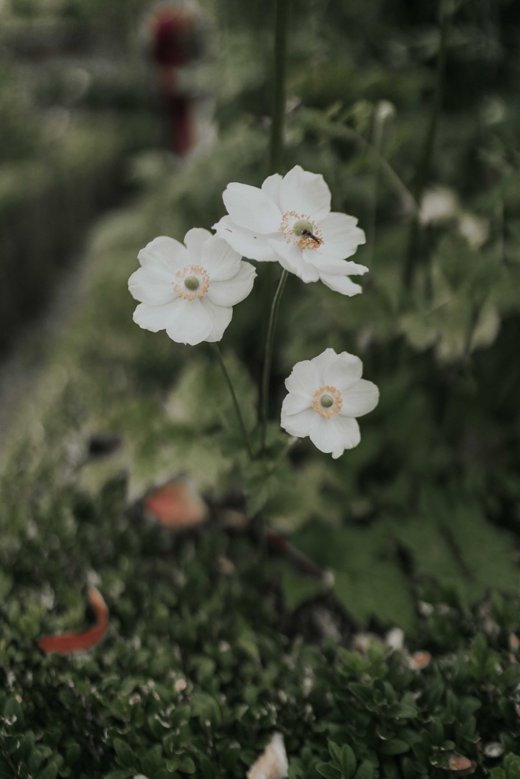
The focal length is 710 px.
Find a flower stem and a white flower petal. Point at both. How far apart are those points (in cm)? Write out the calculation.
Flower stem: pixel (270, 358), depth ≈ 37.3 cm
White flower petal: pixel (245, 241), depth ≈ 31.1 cm
Gap in the image plane ≈ 5.0 cm
Depth gap = 37.3 − 31.1 = 6.2 cm
Distance = √(gap in the image plane² + depth gap²) = √(5.0² + 6.2²) = 8.0 cm
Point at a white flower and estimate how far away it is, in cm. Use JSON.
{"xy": [293, 229], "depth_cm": 32.0}
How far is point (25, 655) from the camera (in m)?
0.443
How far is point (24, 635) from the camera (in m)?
0.449
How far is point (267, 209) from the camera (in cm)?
32.4
